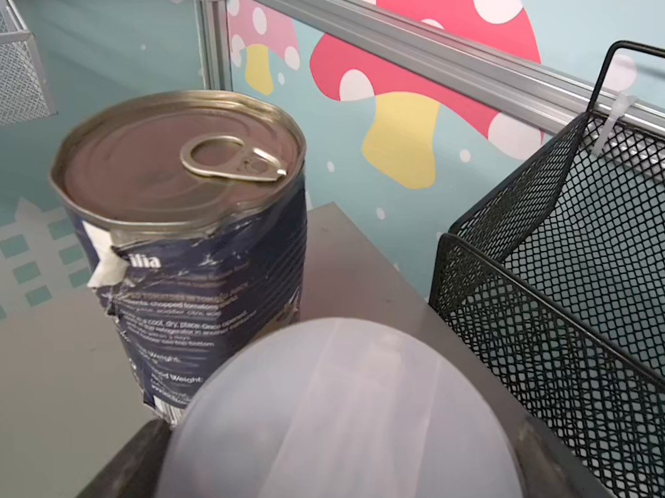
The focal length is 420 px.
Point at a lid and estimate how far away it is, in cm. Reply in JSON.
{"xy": [340, 469], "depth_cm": 8.3}
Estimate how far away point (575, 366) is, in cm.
17.3
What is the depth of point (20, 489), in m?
0.153
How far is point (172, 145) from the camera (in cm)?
13.5
